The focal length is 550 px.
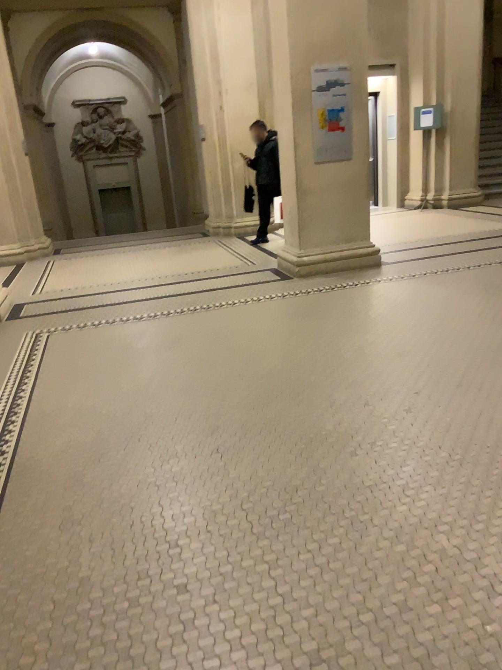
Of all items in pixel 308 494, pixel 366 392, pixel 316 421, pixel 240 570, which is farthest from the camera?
pixel 366 392

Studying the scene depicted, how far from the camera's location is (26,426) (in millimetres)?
3102

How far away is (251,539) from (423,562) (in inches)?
23.8

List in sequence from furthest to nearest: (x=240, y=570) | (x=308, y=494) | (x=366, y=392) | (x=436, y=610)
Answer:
(x=366, y=392) > (x=308, y=494) > (x=240, y=570) > (x=436, y=610)

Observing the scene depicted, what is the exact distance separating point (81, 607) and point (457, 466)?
1.59 meters

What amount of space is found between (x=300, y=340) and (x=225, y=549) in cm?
223

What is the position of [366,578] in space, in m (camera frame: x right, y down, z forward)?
(0.38, 0.82, 1.81)

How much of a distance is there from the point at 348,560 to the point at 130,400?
1806mm

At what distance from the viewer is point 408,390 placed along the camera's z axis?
123 inches

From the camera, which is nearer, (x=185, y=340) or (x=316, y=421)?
(x=316, y=421)

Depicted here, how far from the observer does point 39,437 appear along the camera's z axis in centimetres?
297

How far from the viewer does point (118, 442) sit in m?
2.84

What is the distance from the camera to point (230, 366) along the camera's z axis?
3.70 meters

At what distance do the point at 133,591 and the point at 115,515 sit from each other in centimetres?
45

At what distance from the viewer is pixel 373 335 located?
4004 millimetres

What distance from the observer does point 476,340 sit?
12.1ft

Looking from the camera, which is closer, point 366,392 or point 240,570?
point 240,570

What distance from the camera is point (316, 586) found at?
1.79 metres

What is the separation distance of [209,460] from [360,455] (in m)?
0.70

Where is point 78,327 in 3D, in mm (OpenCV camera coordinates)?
(-1545, -4, 4992)

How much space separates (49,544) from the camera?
2111 millimetres

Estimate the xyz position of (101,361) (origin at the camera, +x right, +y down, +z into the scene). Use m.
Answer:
(-1.07, 0.24, 3.99)
